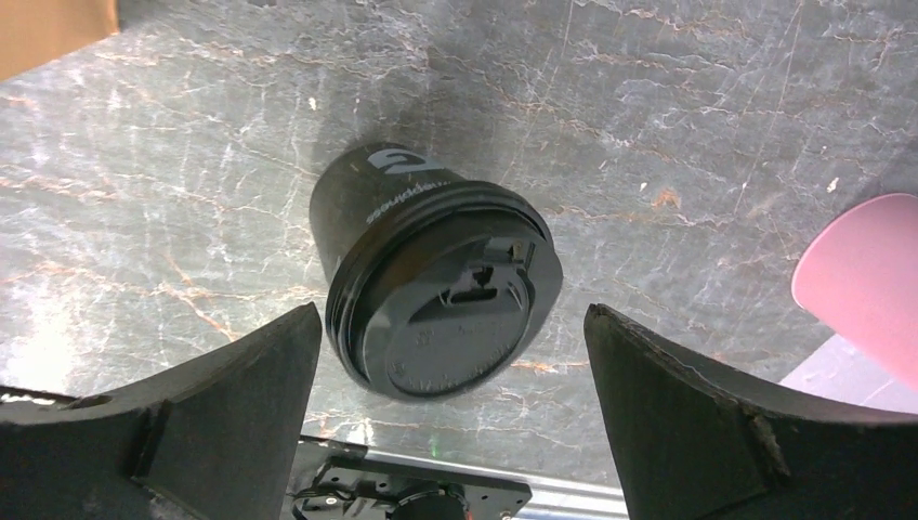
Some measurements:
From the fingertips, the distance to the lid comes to 0.1 inches.
